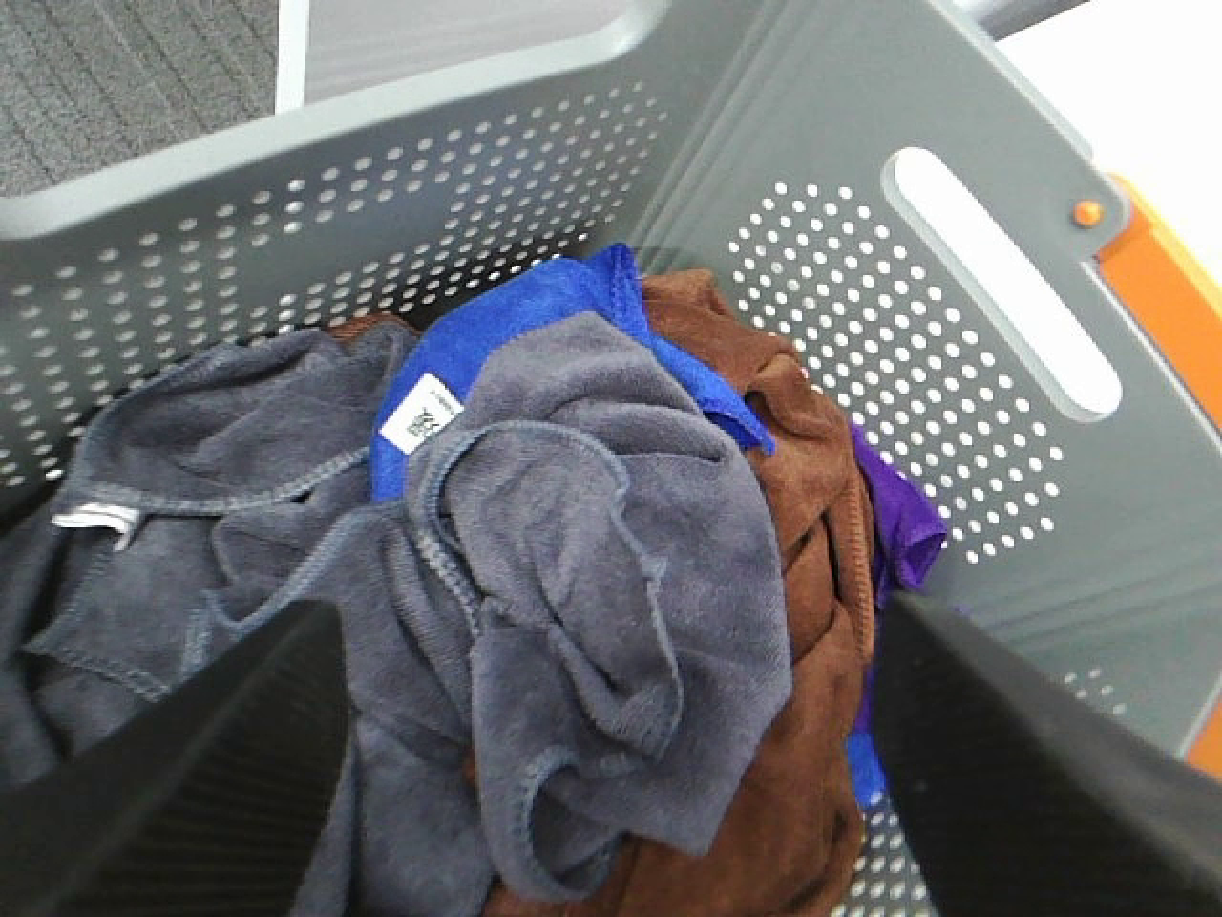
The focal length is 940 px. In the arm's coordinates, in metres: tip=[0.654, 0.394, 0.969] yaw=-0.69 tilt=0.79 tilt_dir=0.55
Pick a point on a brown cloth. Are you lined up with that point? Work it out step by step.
Brown cloth: pixel (787, 845)
Spot straight below the gripper: (409, 730)
Offset right in the picture ~ 0.112 m
Offset up in the picture ~ -0.030 m
Picture right, in the arm's axes = (cos(yaw), sin(yaw)) = (cos(-0.69), sin(-0.69)) = (0.771, -0.637)
Picture up, in the arm's axes = (-sin(yaw), cos(yaw)) = (0.637, 0.771)
Move = offset right * picture right + offset up * picture up = 0.112 * (0.771, -0.637) + (-0.030) * (0.637, 0.771) = (0.067, -0.094) m
Target = tip + move = (0.654, 0.394) + (0.067, -0.094) = (0.721, 0.300) m
Distance to move = sqrt(0.067**2 + (-0.094)**2) = 0.115 m
Lined up (within 0.02 m)? 0.115 >= 0.02, so no
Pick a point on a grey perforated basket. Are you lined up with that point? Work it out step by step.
Grey perforated basket: pixel (728, 134)
Spot straight below the gripper: (409, 730)
Offset right in the picture ~ 0.105 m
Offset up in the picture ~ 0.224 m
Picture right, in the arm's axes = (cos(yaw), sin(yaw)) = (cos(-0.69), sin(-0.69)) = (0.771, -0.637)
Picture up, in the arm's axes = (-sin(yaw), cos(yaw)) = (0.637, 0.771)
Move = offset right * picture right + offset up * picture up = 0.105 * (0.771, -0.637) + 0.224 * (0.637, 0.771) = (0.224, 0.106) m
Target = tip + move = (0.654, 0.394) + (0.224, 0.106) = (0.878, 0.500) m
Distance to move = sqrt(0.224**2 + 0.106**2) = 0.248 m
Lined up (within 0.02 m)? 0.248 >= 0.02, so no
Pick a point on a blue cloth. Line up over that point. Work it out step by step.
Blue cloth: pixel (600, 285)
Spot straight below the gripper: (409, 730)
Offset right in the picture ~ 0.059 m
Offset up in the picture ~ 0.161 m
Picture right, in the arm's axes = (cos(yaw), sin(yaw)) = (cos(-0.69), sin(-0.69)) = (0.771, -0.637)
Picture up, in the arm's axes = (-sin(yaw), cos(yaw)) = (0.637, 0.771)
Move = offset right * picture right + offset up * picture up = 0.059 * (0.771, -0.637) + 0.161 * (0.637, 0.771) = (0.148, 0.087) m
Target = tip + move = (0.654, 0.394) + (0.148, 0.087) = (0.802, 0.481) m
Distance to move = sqrt(0.148**2 + 0.087**2) = 0.172 m
Lined up already (within 0.02 m)? 0.172 >= 0.02, so no
